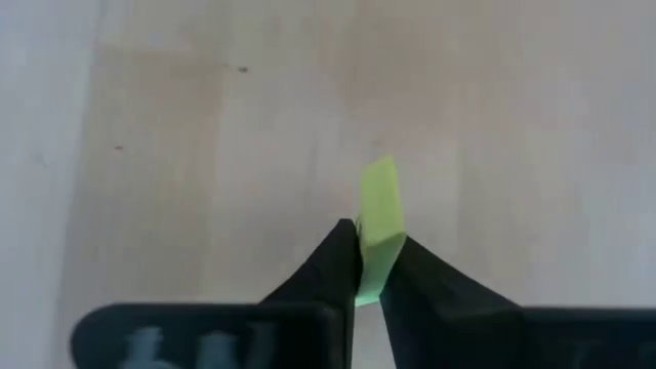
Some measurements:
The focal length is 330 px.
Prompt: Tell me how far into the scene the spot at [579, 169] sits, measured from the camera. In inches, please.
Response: 5.3 inches.

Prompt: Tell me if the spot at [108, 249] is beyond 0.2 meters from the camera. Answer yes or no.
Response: No.

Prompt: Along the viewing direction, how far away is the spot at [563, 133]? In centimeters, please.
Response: 13.6 centimeters.

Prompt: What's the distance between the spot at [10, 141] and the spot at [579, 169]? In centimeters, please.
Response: 21.4 centimeters.

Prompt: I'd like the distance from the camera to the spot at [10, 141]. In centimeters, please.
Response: 11.3 centimeters.

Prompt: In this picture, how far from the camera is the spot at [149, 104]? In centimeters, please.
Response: 11.9 centimeters.

